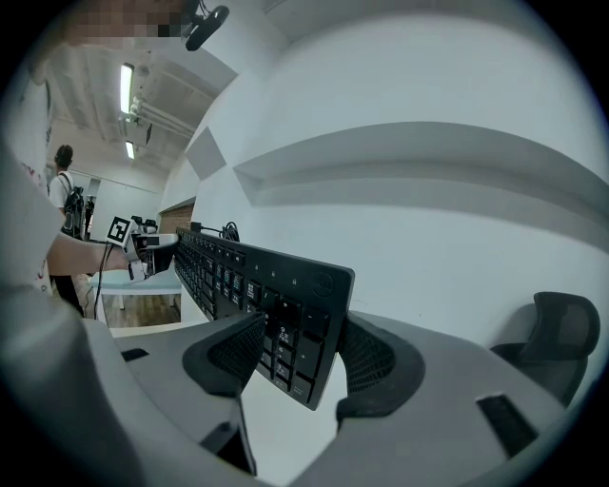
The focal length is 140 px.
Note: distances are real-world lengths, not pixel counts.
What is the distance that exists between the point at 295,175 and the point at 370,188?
12.62 inches

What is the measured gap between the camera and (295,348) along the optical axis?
0.316 ft

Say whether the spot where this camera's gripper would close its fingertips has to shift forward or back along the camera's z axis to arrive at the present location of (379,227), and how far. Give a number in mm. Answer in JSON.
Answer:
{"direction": "forward", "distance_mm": 281}

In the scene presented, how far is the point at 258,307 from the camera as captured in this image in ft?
0.36

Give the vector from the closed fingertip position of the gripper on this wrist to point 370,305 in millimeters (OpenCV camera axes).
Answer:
(194, 133, 259)

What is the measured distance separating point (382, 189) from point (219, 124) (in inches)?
29.03

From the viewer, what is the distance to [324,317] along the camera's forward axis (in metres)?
0.09

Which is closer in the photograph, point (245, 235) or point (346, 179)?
point (346, 179)

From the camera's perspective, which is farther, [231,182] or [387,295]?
[231,182]

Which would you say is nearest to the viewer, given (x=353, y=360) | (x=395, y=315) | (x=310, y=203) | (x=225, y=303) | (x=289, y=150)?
(x=353, y=360)

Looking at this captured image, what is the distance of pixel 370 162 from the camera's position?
410mm

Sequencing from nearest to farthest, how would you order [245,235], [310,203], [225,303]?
[225,303] < [310,203] < [245,235]

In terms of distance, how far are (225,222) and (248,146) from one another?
0.35 meters

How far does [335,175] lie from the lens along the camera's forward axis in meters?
0.48

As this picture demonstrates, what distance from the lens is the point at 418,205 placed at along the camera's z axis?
334 millimetres

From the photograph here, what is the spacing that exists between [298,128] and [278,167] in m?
0.19

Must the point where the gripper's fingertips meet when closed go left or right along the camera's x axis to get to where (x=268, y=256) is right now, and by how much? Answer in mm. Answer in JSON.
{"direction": "left", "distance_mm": 20}

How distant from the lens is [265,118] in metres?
0.53

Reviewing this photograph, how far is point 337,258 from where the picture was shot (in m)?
0.44

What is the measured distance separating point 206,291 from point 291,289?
123mm

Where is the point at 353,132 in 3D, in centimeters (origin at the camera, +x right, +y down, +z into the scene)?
(12.5, -27.7, 30.8)

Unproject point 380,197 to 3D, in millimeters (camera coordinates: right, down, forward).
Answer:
(228, -130, 395)

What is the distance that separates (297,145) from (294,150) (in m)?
0.03

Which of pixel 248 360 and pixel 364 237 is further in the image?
pixel 364 237

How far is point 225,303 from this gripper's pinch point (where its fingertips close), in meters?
0.08

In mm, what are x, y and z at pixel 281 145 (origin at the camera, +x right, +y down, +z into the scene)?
(-78, -318, 425)

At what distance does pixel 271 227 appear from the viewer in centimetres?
61.5
